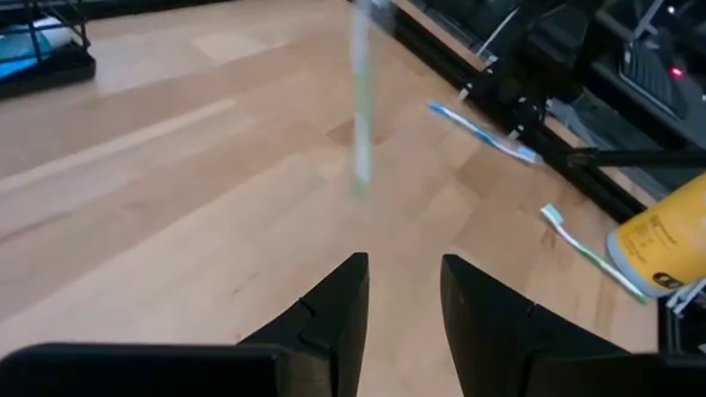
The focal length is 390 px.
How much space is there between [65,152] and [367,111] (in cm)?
32.5

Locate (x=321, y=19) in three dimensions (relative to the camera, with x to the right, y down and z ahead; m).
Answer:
(-0.049, -0.279, 0.607)

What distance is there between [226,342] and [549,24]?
0.56m

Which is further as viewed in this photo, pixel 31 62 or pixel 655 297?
pixel 655 297

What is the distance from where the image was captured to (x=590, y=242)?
0.54m

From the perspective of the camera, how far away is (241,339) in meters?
0.28

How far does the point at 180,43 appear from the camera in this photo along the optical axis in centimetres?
44.0

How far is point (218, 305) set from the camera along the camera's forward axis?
0.931 feet

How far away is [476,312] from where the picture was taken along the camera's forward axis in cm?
7.7

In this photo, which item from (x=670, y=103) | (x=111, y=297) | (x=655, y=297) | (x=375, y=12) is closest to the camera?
(x=111, y=297)

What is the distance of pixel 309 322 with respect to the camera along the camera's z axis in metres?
0.07

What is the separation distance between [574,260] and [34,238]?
1.834ft

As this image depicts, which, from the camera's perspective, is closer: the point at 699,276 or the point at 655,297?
the point at 699,276

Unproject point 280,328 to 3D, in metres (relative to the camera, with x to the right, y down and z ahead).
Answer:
(-0.012, 0.021, 0.064)

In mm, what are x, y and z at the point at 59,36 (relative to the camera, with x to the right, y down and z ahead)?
(-245, -135, 330)

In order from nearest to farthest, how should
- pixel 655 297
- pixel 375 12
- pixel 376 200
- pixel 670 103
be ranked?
pixel 376 200 < pixel 655 297 < pixel 375 12 < pixel 670 103

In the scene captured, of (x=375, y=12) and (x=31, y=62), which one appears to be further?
(x=375, y=12)

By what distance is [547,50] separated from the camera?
0.54 meters

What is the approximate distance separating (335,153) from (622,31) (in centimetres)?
85.5

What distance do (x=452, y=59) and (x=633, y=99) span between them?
51.4 centimetres

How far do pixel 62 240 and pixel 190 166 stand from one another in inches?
4.37

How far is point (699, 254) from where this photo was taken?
450mm

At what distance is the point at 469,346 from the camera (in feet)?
0.27
